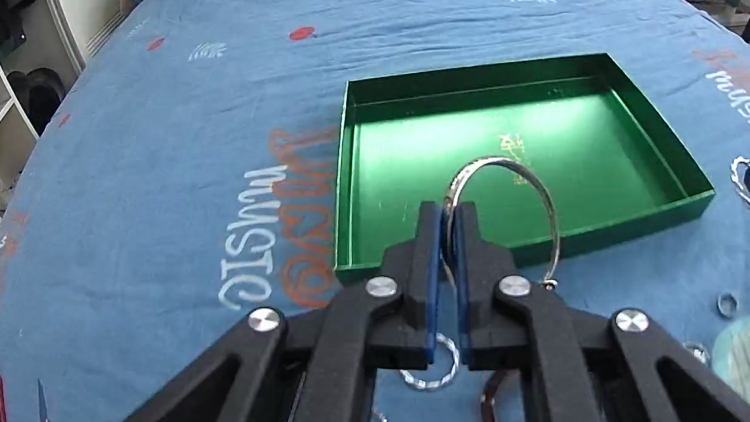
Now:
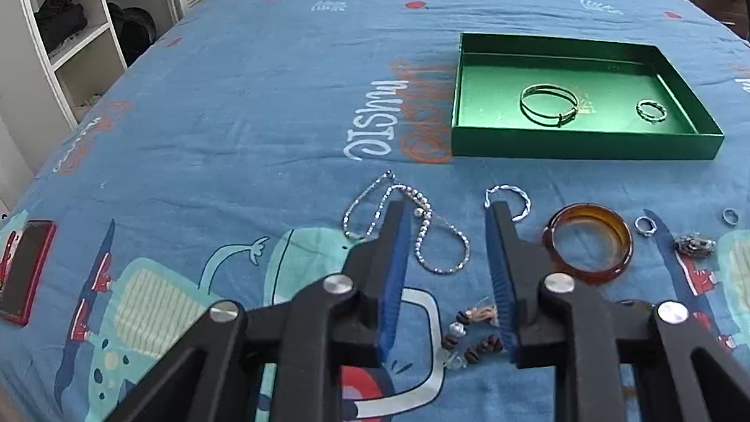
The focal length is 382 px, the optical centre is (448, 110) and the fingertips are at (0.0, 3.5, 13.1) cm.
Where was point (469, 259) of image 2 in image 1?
out of view
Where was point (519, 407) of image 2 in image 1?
out of view
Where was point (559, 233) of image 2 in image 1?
[500, 397]
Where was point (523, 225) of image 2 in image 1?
[454, 389]
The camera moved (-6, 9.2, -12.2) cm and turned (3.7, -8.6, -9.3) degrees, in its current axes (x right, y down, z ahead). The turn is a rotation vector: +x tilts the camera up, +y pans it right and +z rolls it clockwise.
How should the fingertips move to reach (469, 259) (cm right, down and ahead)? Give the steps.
In image 1: out of view, so can't triangulate
Depth by eye ≈ 28.2 cm
Right of the camera ≈ 1.6 cm
Down from the camera ≈ 11.6 cm
From the fingertips = (right, down, depth) - fingertips = (1.6, 11.6, 28.2) - (0.0, 3.5, 13.1) = (1.6, 8.1, 15.1) cm
If I closed now, would that point be between the fingertips? no
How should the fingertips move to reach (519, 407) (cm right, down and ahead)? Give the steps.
In image 1: out of view, so can't triangulate
Depth by eye ≈ 18.7 cm
Right of the camera ≈ 4.6 cm
Down from the camera ≈ 19.0 cm
From the fingertips = (right, down, depth) - fingertips = (4.6, 19.0, 18.7) - (0.0, 3.5, 13.1) = (4.6, 15.5, 5.6) cm
If I closed now, would that point be between the fingertips? no
